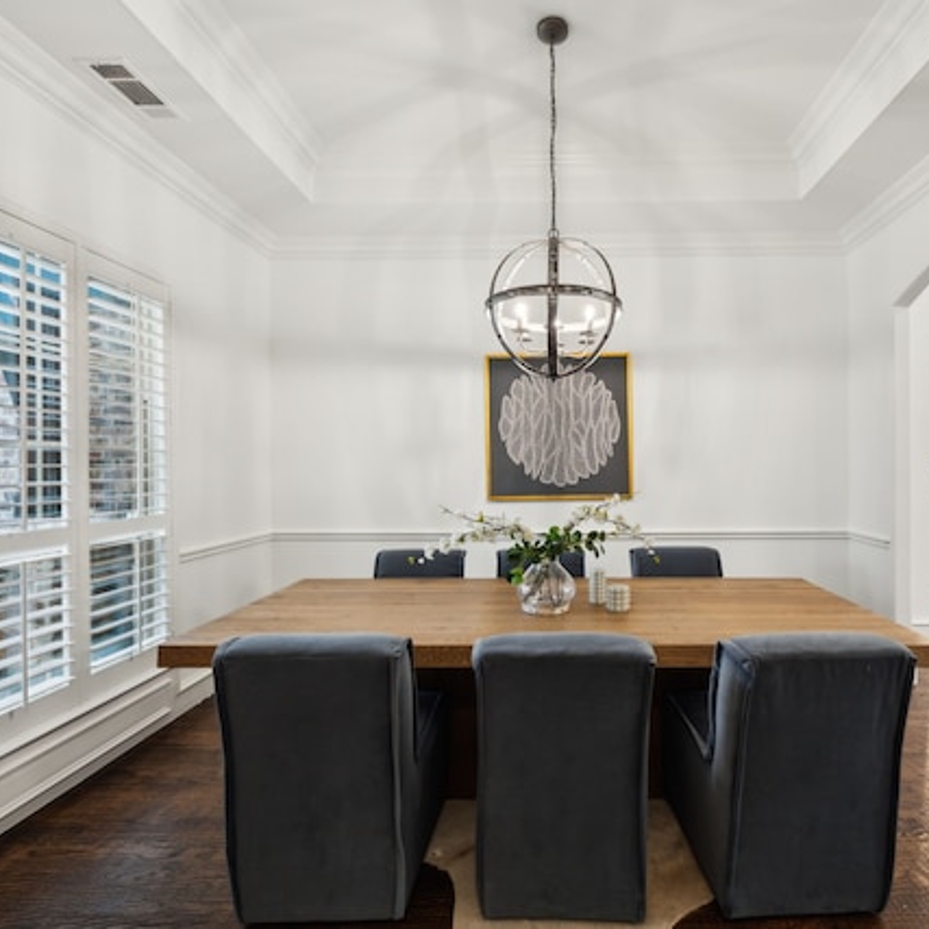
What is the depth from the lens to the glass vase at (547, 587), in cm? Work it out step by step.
Edge pixels: (518, 587), (576, 587)
Physical size parallel to the image plane ≈ 22.2 cm
Apparent size = 576 - 518 = 58 px
Focal length ≈ 700 px
Depth = focal length · physical size / apparent size = 700 · 22.2 / 58 = 267.9 cm
